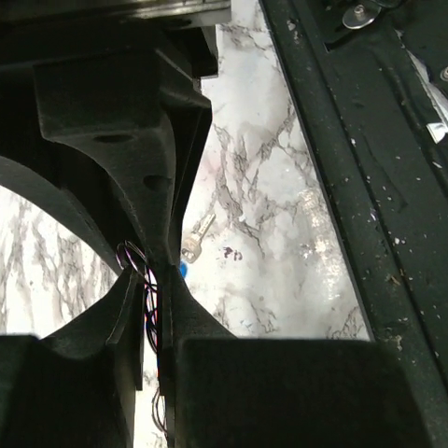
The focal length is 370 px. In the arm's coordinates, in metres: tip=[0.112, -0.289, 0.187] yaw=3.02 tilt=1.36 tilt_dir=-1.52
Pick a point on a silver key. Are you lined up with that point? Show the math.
Silver key: at (190, 246)
Where the gripper would land if lowered vertically: (312, 326)
Offset right in the picture ≈ -0.106 m
Offset up in the picture ≈ 0.089 m
Picture right, in the arm's axes = (cos(yaw), sin(yaw)) = (cos(3.02), sin(3.02)) = (-0.993, 0.121)
Picture up, in the arm's axes = (-sin(yaw), cos(yaw)) = (-0.121, -0.993)
Move = offset right × picture right + offset up × picture up = -0.106 × (-0.993, 0.121) + 0.089 × (-0.121, -0.993) = (0.094, -0.101) m
Target = tip + move = (0.112, -0.289) + (0.094, -0.101) = (0.206, -0.390) m
Length of the move = √(0.094² + (-0.101)²) = 0.138 m
Lined up (within 0.02 m)? 0.138 ≥ 0.02, so no
